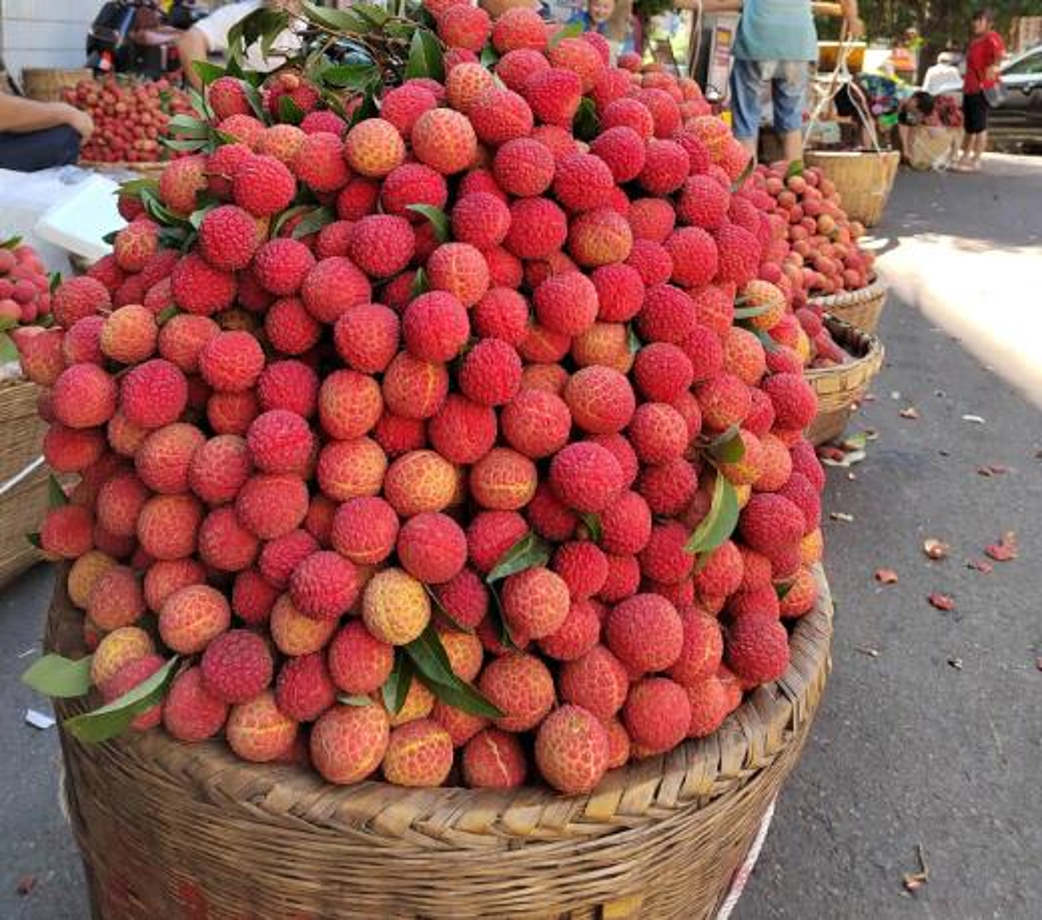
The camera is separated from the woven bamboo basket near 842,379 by 129.1 in.
